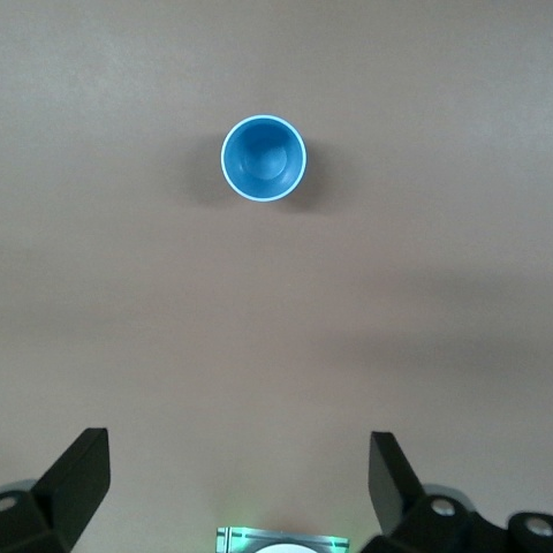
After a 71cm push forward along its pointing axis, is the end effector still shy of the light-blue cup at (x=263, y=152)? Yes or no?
No
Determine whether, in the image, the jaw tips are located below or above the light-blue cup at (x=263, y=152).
Below
